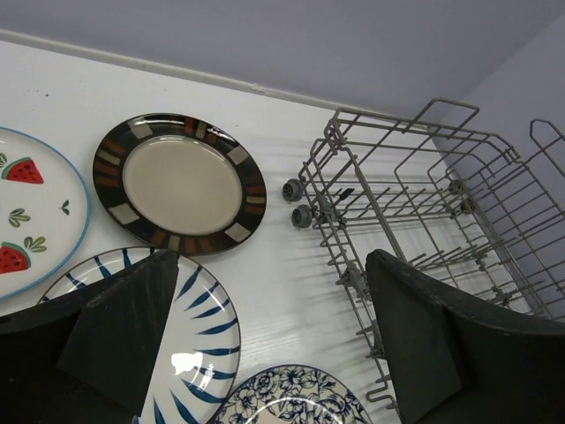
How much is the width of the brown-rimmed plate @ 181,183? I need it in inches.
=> 8.7 inches
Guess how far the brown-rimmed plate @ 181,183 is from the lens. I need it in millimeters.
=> 468 millimeters
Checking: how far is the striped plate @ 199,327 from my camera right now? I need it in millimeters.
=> 378 millimeters
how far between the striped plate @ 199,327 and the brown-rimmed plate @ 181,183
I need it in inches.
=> 7.7 inches
